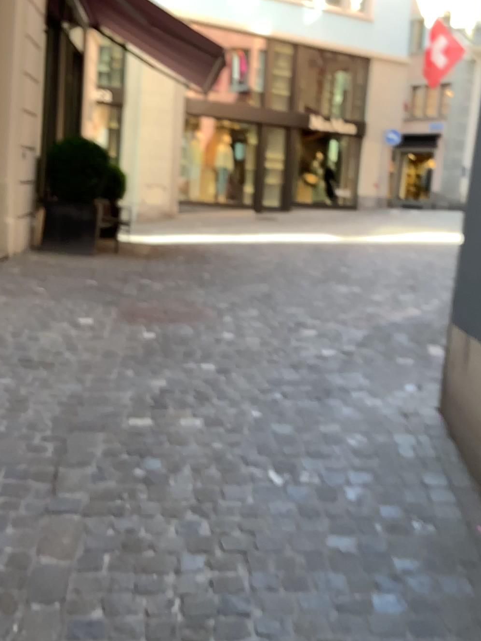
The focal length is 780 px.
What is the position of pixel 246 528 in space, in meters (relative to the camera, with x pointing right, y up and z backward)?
(0.02, -0.68, -2.64)

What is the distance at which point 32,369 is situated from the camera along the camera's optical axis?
399cm

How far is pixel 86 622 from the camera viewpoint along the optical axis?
218 cm

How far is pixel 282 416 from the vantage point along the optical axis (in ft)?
11.5

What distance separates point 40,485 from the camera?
112 inches

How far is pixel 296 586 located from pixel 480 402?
1.12 m

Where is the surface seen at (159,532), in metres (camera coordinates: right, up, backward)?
(-0.26, -0.68, -2.60)

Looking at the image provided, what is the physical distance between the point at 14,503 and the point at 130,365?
1499 millimetres

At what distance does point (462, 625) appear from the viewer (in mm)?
2238

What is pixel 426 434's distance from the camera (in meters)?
3.36

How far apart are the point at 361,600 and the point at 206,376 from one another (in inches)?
73.2

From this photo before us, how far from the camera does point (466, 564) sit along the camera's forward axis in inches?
98.9

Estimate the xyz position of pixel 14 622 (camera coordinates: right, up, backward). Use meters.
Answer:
(-0.60, -0.80, -2.17)

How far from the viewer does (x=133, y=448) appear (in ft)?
10.4

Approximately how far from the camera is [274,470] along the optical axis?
9.92 ft
